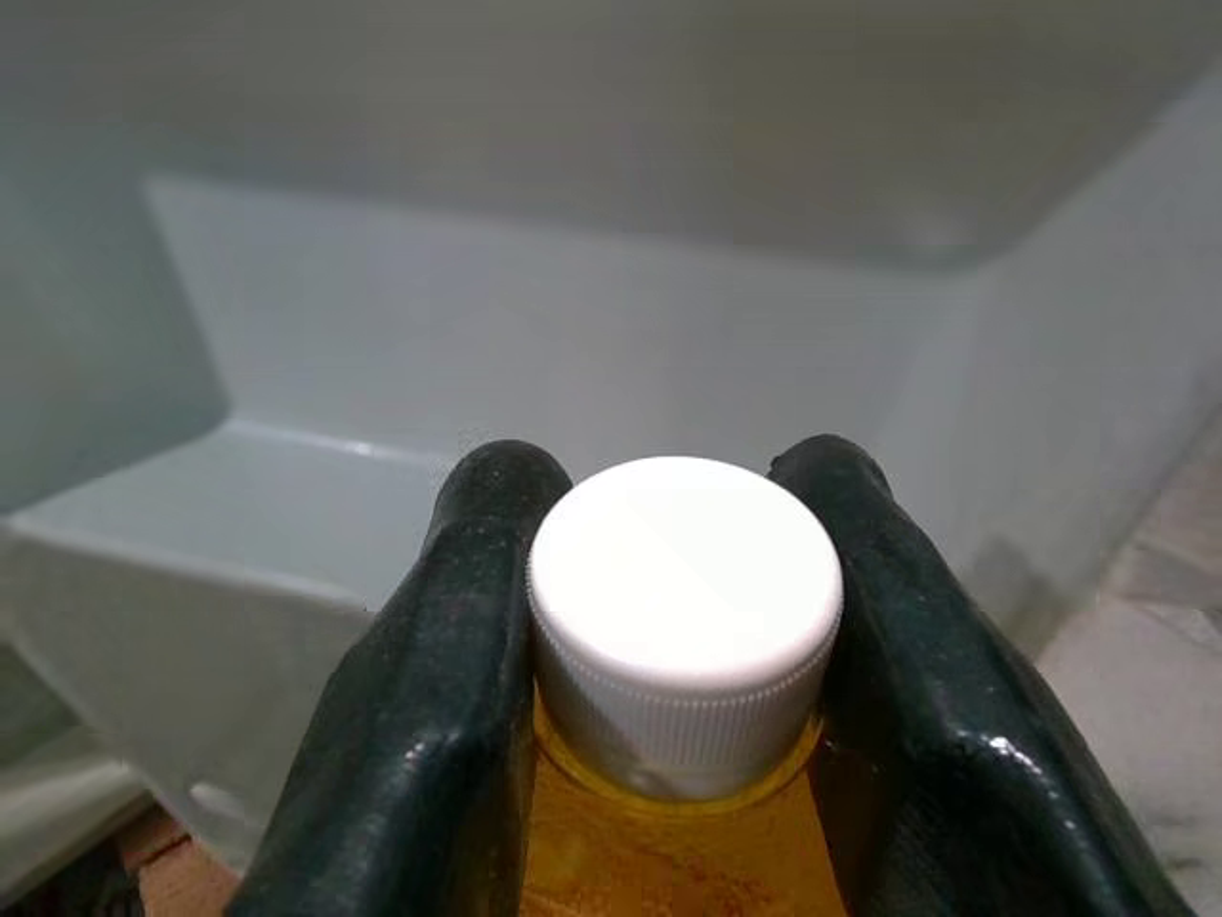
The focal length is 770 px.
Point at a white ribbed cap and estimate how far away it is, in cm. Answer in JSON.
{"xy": [684, 593], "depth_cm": 6.5}
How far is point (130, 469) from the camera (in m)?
0.270
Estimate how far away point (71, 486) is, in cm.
26.5
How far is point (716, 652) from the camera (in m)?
0.061
